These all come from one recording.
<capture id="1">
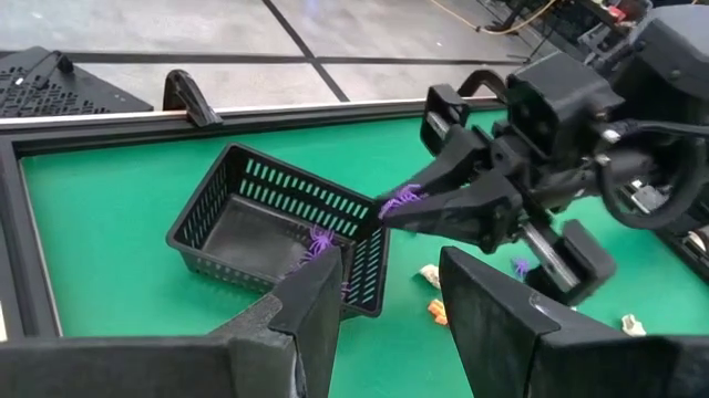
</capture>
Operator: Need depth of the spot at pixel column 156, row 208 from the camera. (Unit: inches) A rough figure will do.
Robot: 12
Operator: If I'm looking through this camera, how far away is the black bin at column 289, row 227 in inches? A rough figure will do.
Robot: 13
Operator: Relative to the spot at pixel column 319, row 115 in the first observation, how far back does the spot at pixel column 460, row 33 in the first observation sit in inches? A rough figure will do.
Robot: 121
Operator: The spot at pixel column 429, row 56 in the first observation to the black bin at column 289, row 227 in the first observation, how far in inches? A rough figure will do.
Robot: 111
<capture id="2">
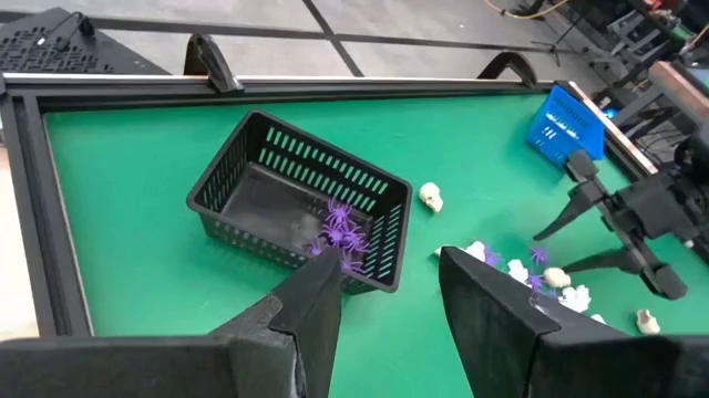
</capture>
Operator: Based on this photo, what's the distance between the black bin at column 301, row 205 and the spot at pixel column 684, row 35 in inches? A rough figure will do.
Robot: 161
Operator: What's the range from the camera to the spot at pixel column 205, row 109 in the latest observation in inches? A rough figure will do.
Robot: 14
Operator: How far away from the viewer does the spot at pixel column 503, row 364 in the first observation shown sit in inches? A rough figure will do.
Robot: 3
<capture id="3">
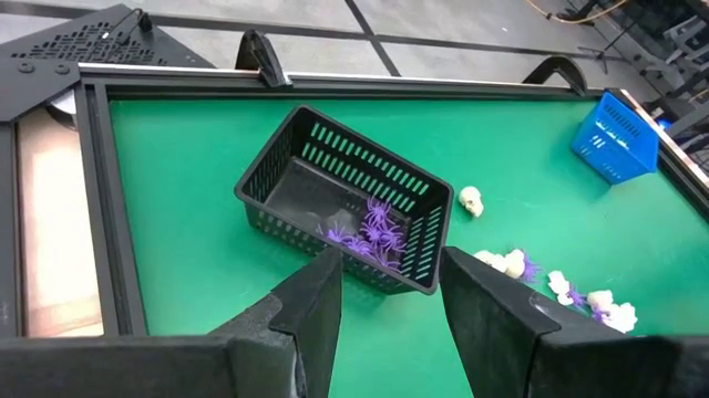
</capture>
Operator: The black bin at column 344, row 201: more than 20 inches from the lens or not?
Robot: no
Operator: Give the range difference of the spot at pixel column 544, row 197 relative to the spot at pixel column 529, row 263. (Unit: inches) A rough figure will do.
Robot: 3
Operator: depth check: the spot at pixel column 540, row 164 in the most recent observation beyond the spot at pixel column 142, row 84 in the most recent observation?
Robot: yes
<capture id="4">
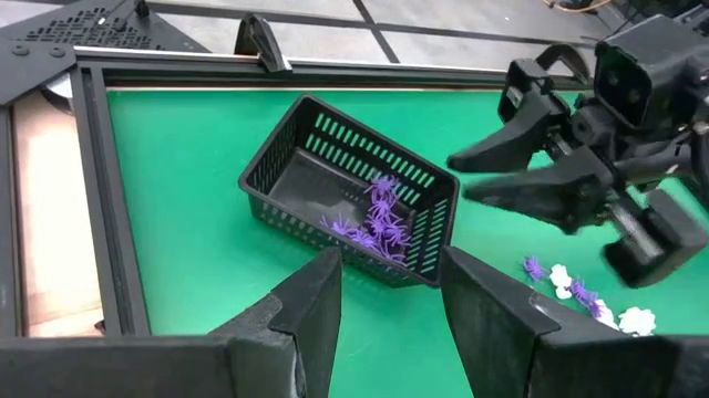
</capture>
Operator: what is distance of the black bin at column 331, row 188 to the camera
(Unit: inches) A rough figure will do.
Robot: 12
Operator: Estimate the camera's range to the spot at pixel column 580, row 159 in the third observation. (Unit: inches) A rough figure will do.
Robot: 22
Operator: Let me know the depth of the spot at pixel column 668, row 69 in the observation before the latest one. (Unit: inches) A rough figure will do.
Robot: 129
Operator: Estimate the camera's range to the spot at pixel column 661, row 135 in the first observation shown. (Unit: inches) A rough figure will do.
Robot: 9
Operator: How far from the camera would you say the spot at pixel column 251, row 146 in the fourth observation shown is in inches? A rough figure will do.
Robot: 12
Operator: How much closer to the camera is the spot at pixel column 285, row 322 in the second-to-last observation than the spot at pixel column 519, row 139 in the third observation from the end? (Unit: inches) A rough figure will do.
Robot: 21
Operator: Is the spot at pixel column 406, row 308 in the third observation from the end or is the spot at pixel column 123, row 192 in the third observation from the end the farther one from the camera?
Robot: spot at pixel column 406, row 308 in the third observation from the end
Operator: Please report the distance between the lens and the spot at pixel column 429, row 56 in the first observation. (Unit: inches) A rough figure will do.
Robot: 111
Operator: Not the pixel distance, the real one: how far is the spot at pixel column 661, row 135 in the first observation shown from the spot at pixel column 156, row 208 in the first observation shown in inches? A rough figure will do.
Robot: 15
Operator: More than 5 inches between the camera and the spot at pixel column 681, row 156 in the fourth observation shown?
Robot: yes
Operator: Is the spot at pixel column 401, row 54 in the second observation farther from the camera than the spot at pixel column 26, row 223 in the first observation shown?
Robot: yes
